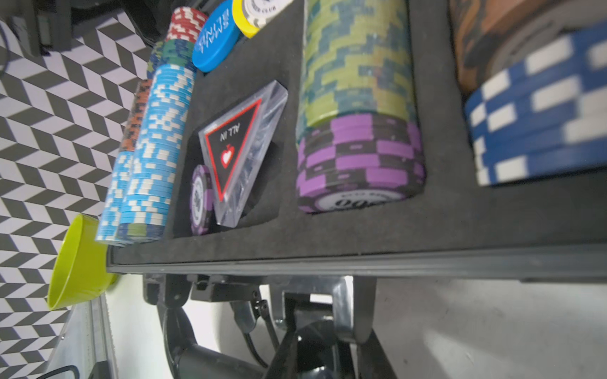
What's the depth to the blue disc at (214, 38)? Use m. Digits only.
0.160

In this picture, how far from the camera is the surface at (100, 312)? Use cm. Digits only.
33.3

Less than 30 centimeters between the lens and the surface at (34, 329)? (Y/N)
N

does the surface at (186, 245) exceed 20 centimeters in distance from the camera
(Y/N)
N

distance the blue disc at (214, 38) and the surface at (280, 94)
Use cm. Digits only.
8.6

